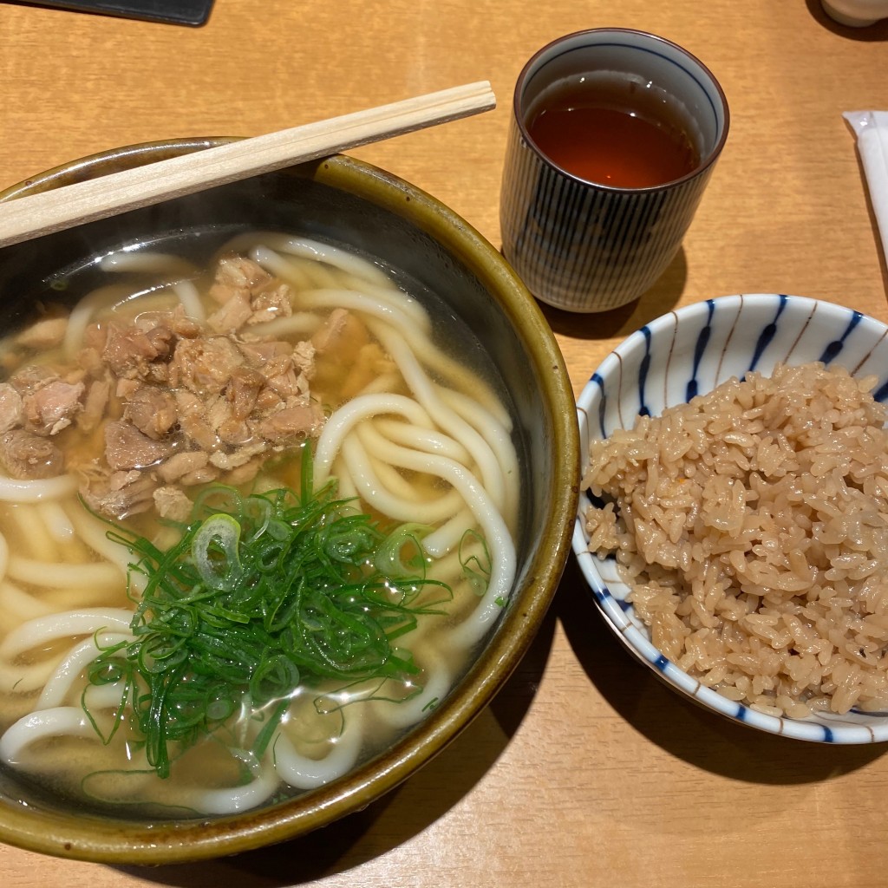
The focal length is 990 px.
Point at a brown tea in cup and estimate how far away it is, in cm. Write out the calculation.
Location: (613, 131)
Edges: (529, 109), (698, 153)
Apparent size = √((698 - 529)² + (153 - 109)²) = 175 px
Physical size ≈ 5.8 cm
Distance = focal length × physical size / apparent size = 990 × 5.8 / 175 = 32.8 cm
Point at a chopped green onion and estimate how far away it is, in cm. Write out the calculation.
Location: (264, 613)
Edges: (82, 703), (427, 530)
Apparent size = √((427 - 82)² + (703 - 530)²) = 386 px
Physical size ≈ 10.5 cm
Distance = focal length × physical size / apparent size = 990 × 10.5 / 386 = 26.9 cm
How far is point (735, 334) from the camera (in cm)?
32.9
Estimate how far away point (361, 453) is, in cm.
30.1
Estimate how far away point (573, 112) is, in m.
0.332
